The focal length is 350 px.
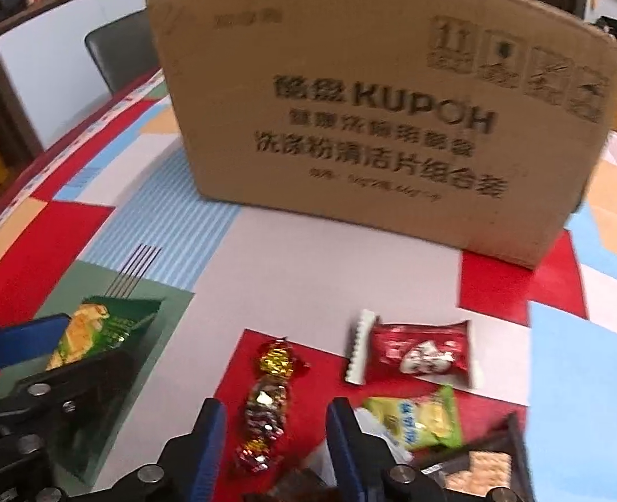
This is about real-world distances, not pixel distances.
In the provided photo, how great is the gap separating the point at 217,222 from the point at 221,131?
0.064 meters

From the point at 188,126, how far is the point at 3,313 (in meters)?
0.192

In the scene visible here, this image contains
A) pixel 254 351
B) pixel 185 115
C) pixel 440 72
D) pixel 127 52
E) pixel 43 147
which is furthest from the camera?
pixel 43 147

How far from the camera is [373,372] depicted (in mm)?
148

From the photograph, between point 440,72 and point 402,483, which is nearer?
point 402,483

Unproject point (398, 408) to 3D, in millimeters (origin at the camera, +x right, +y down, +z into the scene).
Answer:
(39, 63, 132)

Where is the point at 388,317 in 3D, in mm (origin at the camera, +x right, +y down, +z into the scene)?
(42, 33, 177)

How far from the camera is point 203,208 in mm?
240

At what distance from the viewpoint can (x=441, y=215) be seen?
189 mm

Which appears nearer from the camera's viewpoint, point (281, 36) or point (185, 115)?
point (281, 36)

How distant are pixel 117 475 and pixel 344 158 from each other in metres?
0.195

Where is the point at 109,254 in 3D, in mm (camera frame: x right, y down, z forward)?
(-136, -2, 217)

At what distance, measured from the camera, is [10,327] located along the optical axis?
11.4 cm

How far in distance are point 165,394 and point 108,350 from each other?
44 mm

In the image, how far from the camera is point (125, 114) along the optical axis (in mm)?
385

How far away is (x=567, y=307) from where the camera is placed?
176mm

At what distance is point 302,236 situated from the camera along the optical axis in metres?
0.216

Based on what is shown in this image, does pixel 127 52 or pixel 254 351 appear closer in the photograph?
pixel 254 351

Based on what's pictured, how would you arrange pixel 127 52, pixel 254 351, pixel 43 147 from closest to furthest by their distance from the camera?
pixel 254 351, pixel 127 52, pixel 43 147

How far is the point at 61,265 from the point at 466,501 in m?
0.273

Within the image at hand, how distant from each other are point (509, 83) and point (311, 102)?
0.093 metres

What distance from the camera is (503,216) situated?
17.2 centimetres

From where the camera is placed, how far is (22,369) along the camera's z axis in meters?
0.156
